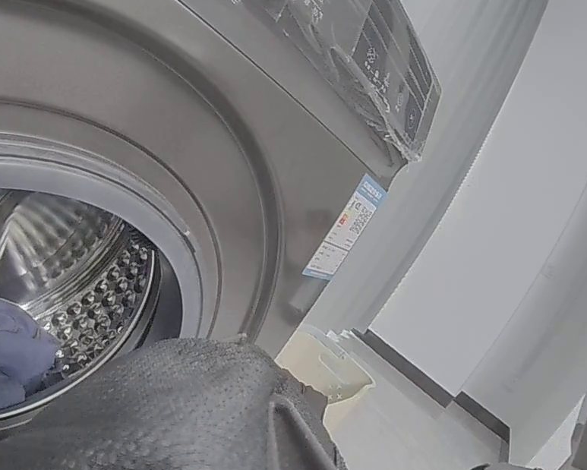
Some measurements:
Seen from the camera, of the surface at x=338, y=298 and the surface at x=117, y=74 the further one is the surface at x=338, y=298.
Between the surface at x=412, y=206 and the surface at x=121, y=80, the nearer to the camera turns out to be the surface at x=121, y=80.
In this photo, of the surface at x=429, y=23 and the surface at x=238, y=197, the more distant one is the surface at x=429, y=23.
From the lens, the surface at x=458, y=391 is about 2.3 metres away.
